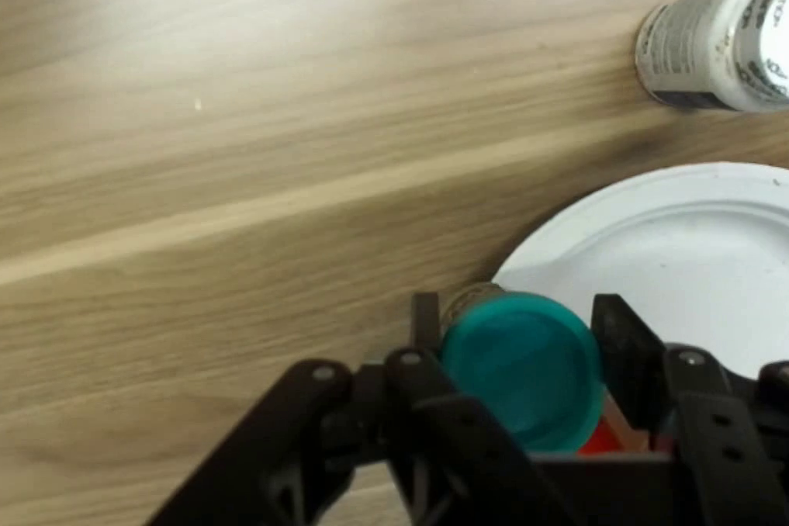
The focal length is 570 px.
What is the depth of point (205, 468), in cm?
9.1
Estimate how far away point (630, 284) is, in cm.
27.1
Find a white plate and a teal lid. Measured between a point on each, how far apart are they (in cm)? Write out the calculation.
White plate: pixel (751, 261), depth ≈ 26.8 cm
Teal lid: pixel (520, 360), depth ≈ 16.4 cm
Gap across the image ≈ 13.1 cm
Depth gap = 26.8 - 16.4 = 10.4 cm
Straight-line distance = √(gap across the image² + depth gap²) = √(13.1² + 10.4²) = 16.7 cm
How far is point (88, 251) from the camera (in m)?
0.26
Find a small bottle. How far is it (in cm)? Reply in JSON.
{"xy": [772, 42], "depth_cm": 16.3}
